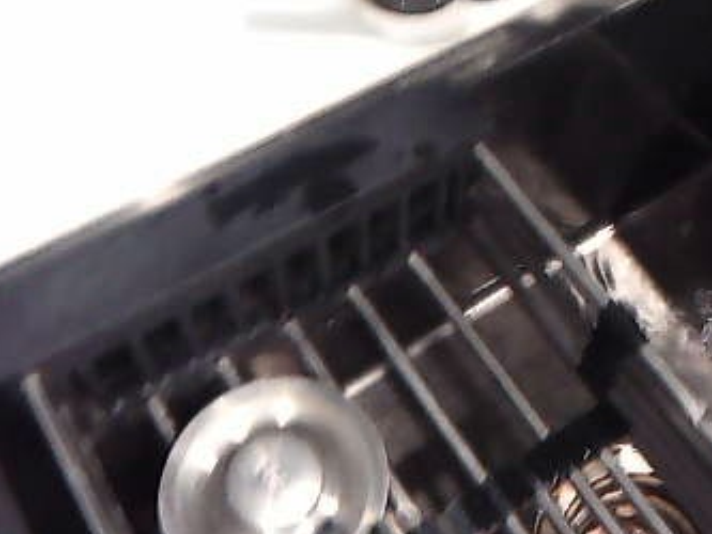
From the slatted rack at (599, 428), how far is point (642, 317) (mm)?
roughly 187 mm
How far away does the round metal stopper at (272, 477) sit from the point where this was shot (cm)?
38.3 cm or so.
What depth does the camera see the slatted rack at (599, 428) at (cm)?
I'd say 40.4 cm.
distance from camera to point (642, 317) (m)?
Roughly 0.573 m from the viewpoint.
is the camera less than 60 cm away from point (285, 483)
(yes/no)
yes
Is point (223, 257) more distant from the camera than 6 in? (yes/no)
yes
